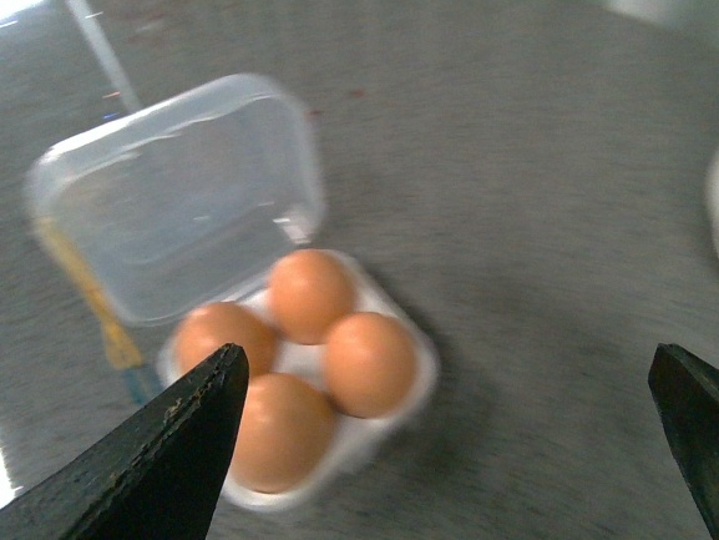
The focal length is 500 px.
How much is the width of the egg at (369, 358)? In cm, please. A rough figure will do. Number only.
4
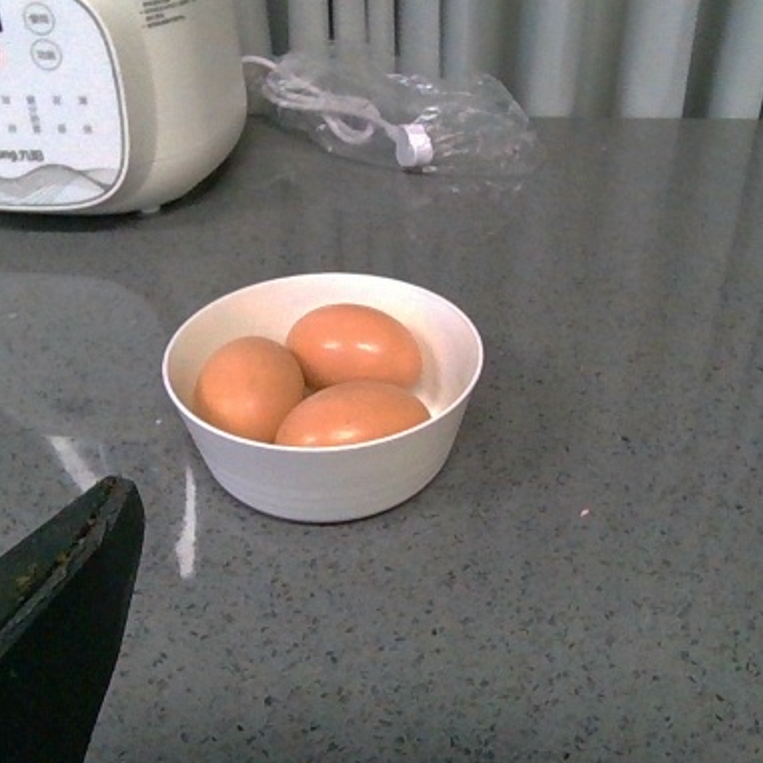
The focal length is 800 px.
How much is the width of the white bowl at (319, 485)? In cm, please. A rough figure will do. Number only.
11
